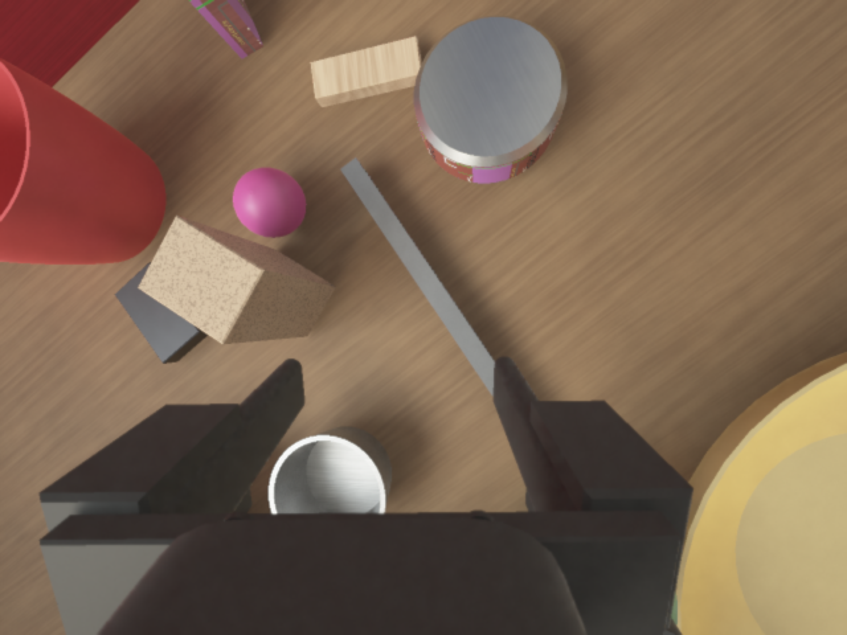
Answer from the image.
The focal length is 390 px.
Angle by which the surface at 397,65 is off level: 0 deg
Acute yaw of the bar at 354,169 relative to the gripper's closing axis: 57 deg
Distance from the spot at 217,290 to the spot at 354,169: 4.5 inches
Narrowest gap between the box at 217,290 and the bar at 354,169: 1.9 inches
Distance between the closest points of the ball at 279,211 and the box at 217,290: 0.2 inches
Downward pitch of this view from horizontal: 82 deg
